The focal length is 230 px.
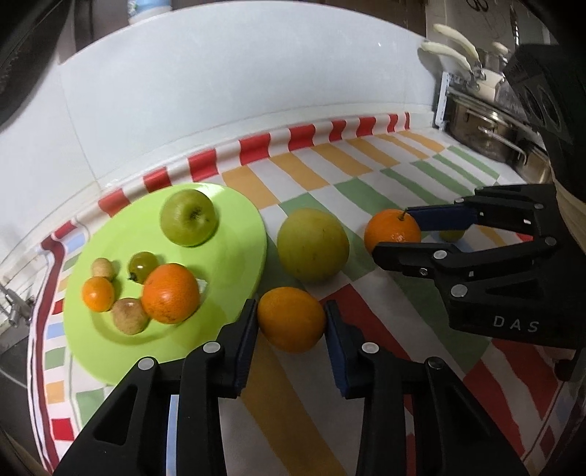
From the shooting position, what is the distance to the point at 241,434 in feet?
0.303

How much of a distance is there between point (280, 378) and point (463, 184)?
338 mm

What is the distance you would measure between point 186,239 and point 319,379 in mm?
143

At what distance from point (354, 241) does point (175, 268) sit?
141 millimetres

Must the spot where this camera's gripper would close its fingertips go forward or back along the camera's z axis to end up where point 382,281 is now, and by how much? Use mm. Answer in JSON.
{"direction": "forward", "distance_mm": 28}

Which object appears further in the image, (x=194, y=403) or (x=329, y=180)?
(x=329, y=180)

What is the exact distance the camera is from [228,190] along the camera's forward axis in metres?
0.218

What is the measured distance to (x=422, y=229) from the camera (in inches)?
5.71

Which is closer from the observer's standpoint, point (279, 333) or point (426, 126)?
point (279, 333)

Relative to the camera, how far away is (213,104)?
23.9cm

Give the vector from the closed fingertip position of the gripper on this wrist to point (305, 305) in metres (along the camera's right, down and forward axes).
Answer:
(0.007, -0.008, -0.027)

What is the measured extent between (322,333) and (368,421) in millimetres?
62

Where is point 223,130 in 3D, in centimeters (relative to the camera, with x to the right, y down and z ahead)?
(-9.2, -16.2, 26.9)

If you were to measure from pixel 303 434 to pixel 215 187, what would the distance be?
23.1 cm

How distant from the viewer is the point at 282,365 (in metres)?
0.123

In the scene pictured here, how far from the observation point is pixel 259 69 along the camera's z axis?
22.9 cm

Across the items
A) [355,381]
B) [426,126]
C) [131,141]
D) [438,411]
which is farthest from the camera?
[426,126]

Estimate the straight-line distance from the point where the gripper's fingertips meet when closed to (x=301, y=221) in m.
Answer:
0.054

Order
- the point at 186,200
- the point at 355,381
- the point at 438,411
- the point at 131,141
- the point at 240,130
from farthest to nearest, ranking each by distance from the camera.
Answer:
the point at 240,130
the point at 131,141
the point at 186,200
the point at 355,381
the point at 438,411

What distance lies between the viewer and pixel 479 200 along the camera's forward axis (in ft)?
0.360

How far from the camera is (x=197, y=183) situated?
0.765ft

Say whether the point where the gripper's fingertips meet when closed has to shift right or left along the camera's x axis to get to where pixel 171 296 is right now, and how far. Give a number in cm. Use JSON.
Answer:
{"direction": "left", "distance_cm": 7.2}

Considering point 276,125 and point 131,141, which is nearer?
point 131,141

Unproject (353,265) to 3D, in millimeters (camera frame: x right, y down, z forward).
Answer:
(49, 13, 170)

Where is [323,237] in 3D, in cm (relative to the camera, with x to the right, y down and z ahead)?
(2.0, -0.7, 13.6)

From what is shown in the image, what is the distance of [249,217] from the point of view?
7.43 inches

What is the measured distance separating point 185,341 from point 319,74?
1.232 ft
